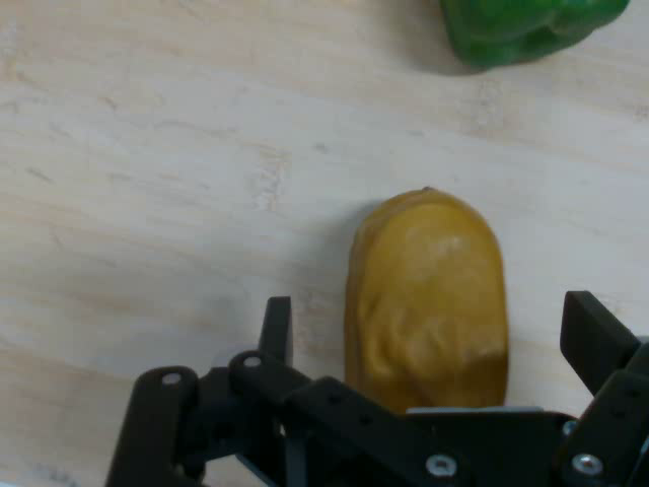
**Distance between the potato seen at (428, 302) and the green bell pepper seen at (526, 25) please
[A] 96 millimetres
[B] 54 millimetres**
[A] 96 millimetres

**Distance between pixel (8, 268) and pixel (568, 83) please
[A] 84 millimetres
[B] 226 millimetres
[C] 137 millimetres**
[B] 226 millimetres

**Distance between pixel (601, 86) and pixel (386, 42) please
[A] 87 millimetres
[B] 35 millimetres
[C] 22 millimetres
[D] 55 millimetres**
[A] 87 millimetres

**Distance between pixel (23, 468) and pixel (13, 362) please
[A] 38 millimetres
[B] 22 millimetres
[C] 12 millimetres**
[A] 38 millimetres

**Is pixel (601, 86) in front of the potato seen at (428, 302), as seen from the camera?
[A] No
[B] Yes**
[A] No

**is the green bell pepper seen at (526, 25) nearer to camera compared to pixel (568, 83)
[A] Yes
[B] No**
[A] Yes

